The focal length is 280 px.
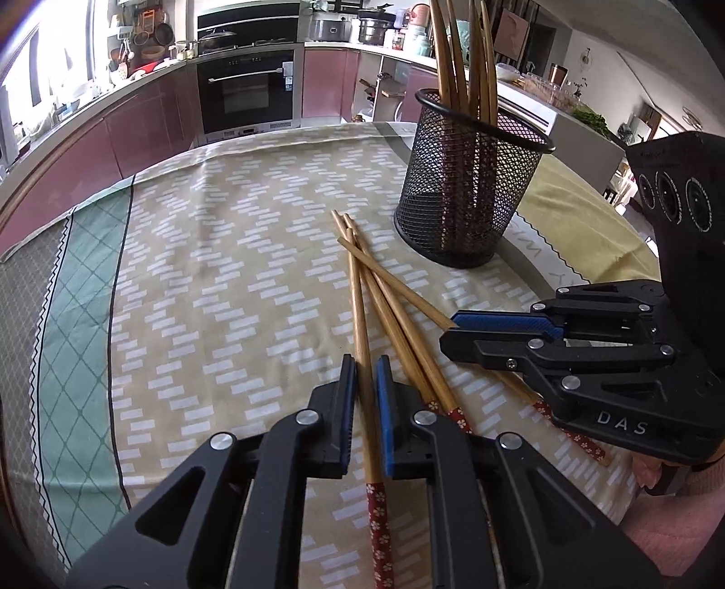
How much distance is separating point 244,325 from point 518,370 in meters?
0.132

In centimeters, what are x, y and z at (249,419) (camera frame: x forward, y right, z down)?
(10.6, -5.0, 5.5)

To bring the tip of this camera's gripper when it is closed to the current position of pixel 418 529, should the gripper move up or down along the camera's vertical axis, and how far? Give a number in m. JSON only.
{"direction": "down", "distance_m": 0.065}

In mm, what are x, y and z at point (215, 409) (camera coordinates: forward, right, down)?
(106, -67, 53)

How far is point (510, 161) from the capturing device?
118 millimetres

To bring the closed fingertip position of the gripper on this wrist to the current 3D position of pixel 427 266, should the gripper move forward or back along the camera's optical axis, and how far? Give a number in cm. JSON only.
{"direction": "forward", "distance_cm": 4.5}

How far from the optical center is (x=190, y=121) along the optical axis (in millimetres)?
1487

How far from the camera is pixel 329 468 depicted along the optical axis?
0.065 m

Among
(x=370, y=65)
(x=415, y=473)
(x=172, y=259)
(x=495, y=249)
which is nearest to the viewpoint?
(x=415, y=473)

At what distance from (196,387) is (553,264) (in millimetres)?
264

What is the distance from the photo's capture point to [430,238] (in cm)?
17.1

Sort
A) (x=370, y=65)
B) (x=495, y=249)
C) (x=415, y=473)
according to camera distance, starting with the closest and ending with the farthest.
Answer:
(x=415, y=473), (x=495, y=249), (x=370, y=65)

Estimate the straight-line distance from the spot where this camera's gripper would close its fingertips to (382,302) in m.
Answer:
0.037

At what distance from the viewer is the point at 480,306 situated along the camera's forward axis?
160 mm

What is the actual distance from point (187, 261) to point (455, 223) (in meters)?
0.169

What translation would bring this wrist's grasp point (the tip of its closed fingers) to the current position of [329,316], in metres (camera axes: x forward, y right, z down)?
(0.014, -0.018, -0.023)

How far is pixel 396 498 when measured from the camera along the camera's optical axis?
9.3cm

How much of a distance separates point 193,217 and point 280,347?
0.416 ft

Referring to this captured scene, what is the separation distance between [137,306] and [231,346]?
0.074m

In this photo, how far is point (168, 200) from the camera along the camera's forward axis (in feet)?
0.604

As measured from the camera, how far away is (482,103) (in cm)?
14.7

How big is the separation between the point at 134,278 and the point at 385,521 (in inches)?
7.82

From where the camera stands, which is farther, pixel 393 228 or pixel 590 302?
pixel 393 228

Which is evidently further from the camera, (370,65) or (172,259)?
(370,65)

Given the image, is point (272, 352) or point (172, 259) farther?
point (172, 259)

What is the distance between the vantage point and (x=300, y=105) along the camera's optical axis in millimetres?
1849

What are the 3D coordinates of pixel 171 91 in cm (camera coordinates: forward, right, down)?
(106.2, -120.2, -125.9)
